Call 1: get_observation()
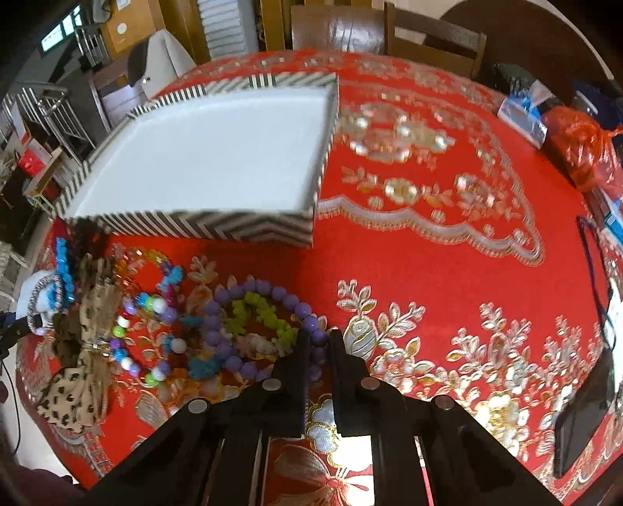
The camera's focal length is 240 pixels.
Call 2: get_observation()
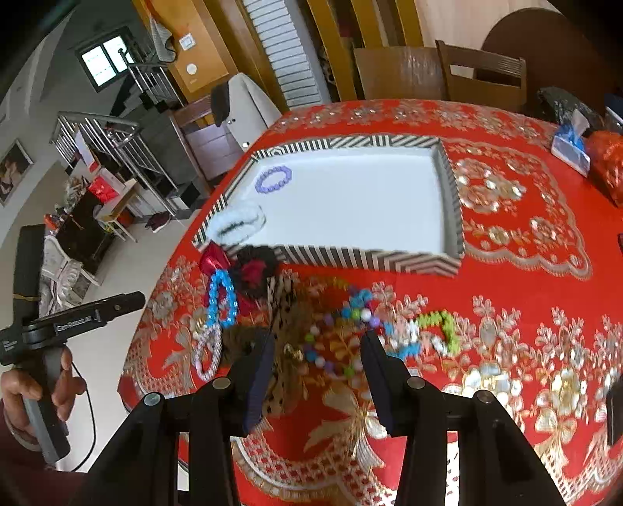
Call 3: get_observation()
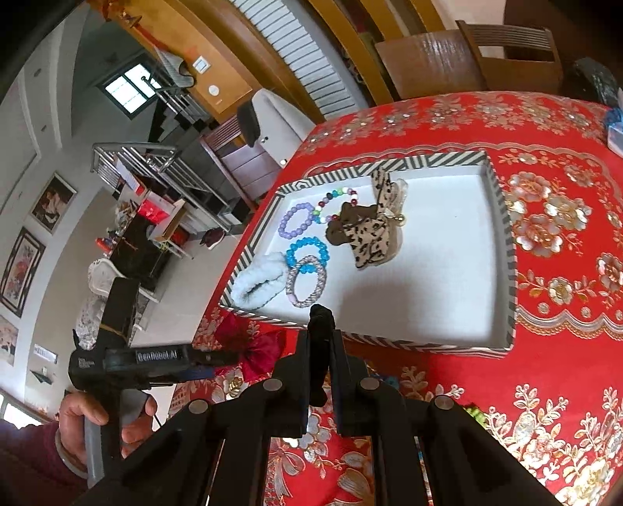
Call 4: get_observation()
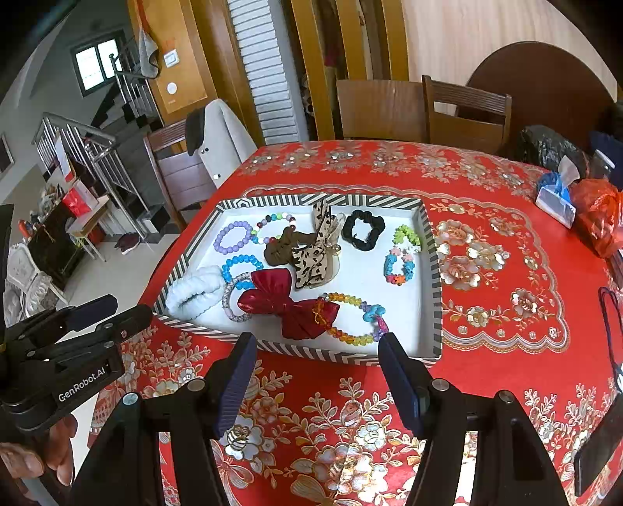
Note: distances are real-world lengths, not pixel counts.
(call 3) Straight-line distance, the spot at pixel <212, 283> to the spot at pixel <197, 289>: 23.4 centimeters.
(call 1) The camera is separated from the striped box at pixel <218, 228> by 14.3 centimeters.
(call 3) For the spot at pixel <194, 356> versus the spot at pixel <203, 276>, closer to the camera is the spot at pixel <194, 356>.
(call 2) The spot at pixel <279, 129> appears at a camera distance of 53.2 centimeters.
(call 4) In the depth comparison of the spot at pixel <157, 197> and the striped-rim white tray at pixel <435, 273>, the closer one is the striped-rim white tray at pixel <435, 273>.
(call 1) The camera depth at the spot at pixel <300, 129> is 21.0 centimeters.
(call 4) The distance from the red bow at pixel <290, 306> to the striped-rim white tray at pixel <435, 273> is 15.8 centimeters.
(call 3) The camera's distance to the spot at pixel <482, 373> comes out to 14.5 centimeters.
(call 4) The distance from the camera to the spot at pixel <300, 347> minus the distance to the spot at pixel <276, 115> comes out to -73.2 centimeters.
